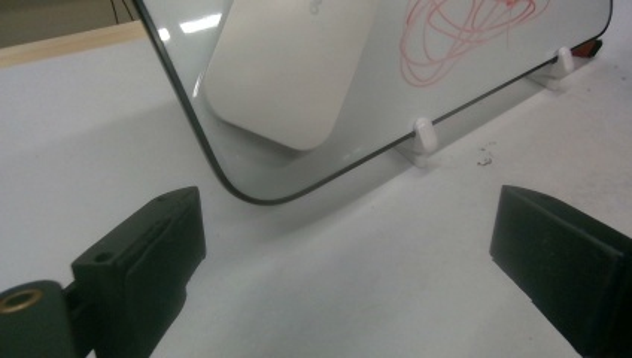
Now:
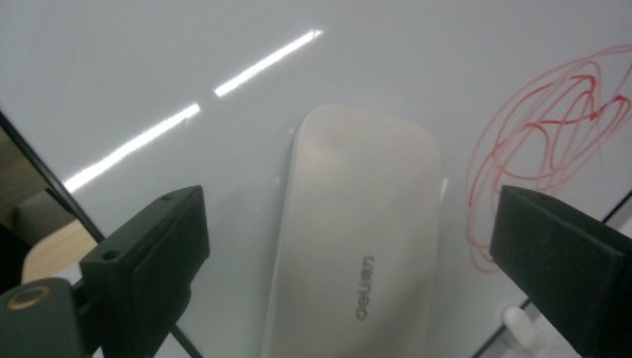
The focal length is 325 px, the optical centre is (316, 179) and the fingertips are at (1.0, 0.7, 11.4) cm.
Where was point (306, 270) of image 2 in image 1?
out of view
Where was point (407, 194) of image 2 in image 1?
out of view
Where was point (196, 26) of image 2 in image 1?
out of view
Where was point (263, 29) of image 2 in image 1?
out of view
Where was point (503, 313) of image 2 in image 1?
[415, 121]
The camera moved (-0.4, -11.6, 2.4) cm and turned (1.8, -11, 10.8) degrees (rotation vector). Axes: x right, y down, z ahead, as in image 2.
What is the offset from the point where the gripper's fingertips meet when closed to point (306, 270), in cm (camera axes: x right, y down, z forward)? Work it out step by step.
Match in image 1: out of view, so can't triangulate
Estimated depth ≈ 12.7 cm
Right of the camera = (x - centre x) * depth / focal length = (306 - 316) * 12.7 / 325 = -0.4 cm
Down from the camera = (y - centre y) * depth / focal length = (270 - 179) * 12.7 / 325 = 3.6 cm
Offset = (right, down, depth) - fingertips = (-0.4, 3.6, 12.7) - (1.0, 0.7, 11.4) = (-1.4, 2.9, 1.3) cm
If I closed now, would that point be between the fingertips? no
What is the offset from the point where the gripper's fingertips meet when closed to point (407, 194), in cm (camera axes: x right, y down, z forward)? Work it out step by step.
Match in image 1: out of view, so can't triangulate
Estimated depth ≈ 14.2 cm
Right of the camera = (x - centre x) * depth / focal length = (407 - 316) * 14.2 / 325 = 4.0 cm
Down from the camera = (y - centre y) * depth / focal length = (194 - 179) * 14.2 / 325 = 0.7 cm
Offset = (right, down, depth) - fingertips = (4.0, 0.7, 14.2) - (1.0, 0.7, 11.4) = (3.0, 0.0, 2.8) cm
If I closed now, would that point be between the fingertips? no
